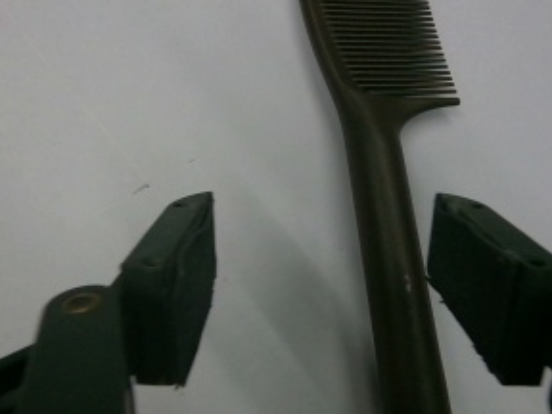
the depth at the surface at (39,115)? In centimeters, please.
around 14.7 cm
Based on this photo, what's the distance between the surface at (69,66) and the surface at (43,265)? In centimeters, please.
around 7.2 cm
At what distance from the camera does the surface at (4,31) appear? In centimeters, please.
around 15.3 cm
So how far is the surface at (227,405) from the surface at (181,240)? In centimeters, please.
around 7.7 cm
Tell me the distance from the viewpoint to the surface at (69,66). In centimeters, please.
around 15.2 cm
